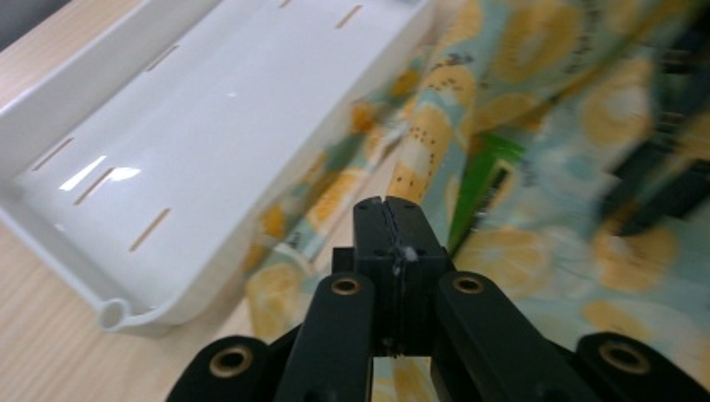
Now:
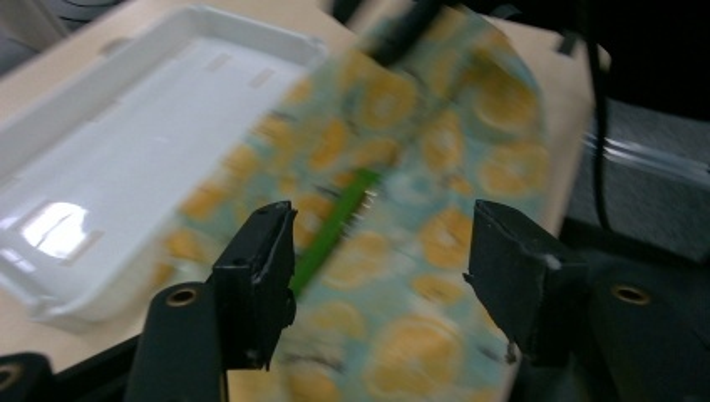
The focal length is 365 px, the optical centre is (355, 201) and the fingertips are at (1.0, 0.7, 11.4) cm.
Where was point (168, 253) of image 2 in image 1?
[262, 231]
